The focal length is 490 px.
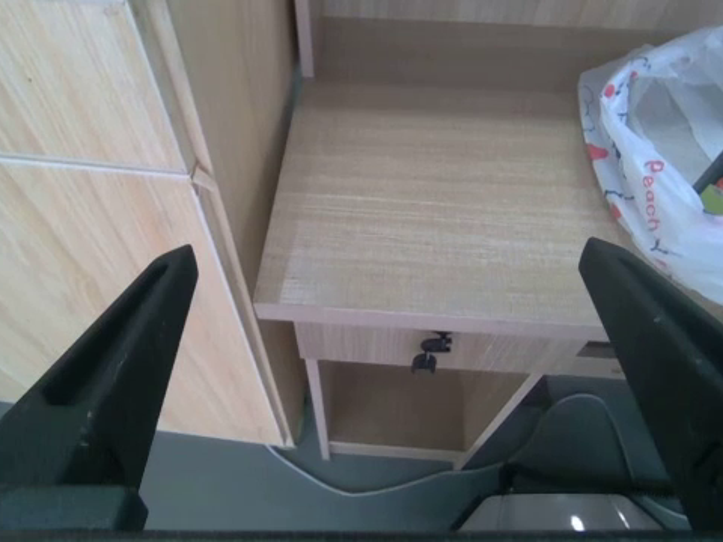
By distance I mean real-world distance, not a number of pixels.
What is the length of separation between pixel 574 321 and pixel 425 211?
169 mm

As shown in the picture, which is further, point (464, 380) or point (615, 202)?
point (464, 380)

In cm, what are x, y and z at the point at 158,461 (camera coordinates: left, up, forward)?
(42.4, -39.8, 101.9)

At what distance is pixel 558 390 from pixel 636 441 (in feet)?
0.588

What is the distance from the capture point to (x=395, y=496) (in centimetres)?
99.9

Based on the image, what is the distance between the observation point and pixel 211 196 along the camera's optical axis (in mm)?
408

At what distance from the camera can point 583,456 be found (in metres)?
1.057

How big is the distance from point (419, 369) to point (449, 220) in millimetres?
151

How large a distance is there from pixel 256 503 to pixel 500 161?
0.806m

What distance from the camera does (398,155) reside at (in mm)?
544

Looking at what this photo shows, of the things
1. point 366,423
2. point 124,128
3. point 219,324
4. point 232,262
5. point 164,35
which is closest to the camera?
point 164,35

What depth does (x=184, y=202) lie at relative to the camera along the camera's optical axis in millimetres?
394

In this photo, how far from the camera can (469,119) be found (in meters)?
0.585

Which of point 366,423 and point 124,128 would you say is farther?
point 366,423

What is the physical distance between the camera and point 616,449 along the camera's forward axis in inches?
42.09

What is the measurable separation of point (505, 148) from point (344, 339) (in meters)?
0.274

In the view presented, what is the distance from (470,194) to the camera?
20.34 inches

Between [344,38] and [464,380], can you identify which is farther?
[464,380]

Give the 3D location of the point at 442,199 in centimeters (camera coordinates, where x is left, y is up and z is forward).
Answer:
(-8.0, 7.1, 51.2)

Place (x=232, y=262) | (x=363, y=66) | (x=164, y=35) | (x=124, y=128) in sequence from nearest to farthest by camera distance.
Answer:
(x=164, y=35), (x=124, y=128), (x=232, y=262), (x=363, y=66)

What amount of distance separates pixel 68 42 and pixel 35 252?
0.884 ft

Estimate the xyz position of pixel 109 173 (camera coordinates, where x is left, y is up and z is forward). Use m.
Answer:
(0.194, 0.074, 0.377)

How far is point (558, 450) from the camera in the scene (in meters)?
1.061
